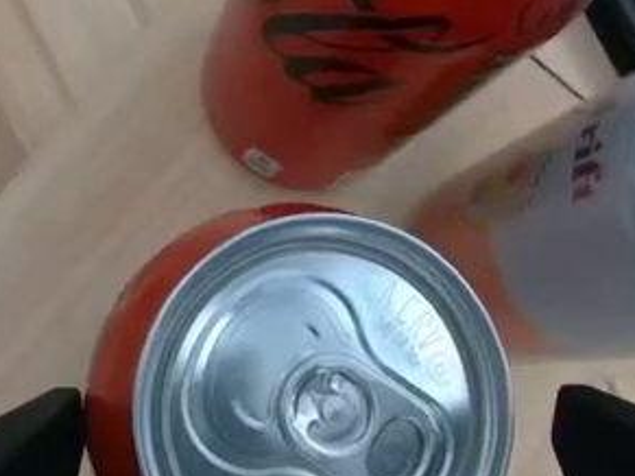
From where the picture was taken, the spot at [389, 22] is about 13.1 cm away.
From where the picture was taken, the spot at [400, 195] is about 24.1 cm away.
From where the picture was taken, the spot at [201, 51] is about 23.0 cm away.
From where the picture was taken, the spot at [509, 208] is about 18.0 cm away.
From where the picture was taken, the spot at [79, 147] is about 21.1 cm away.
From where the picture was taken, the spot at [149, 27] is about 27.6 cm away.
